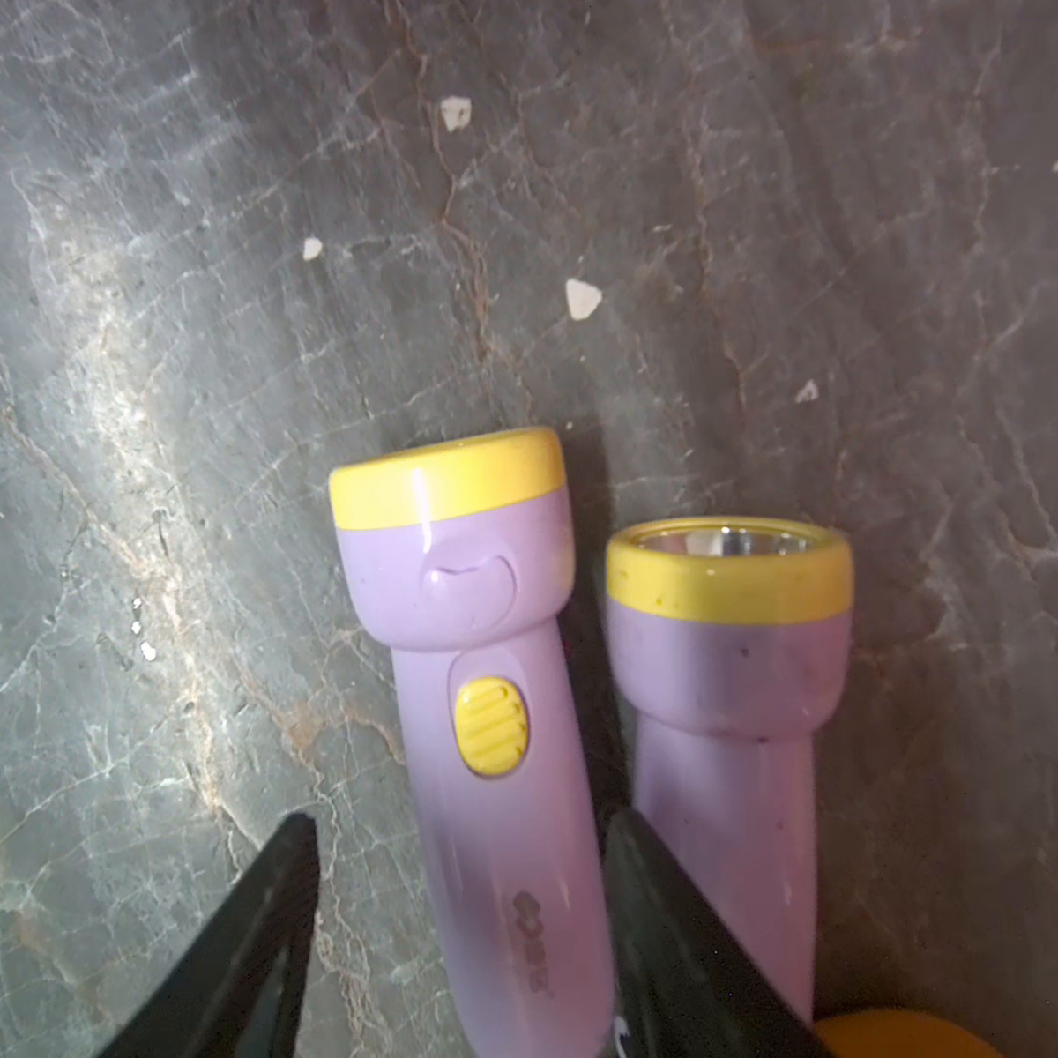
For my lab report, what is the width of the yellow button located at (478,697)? 0.5 in
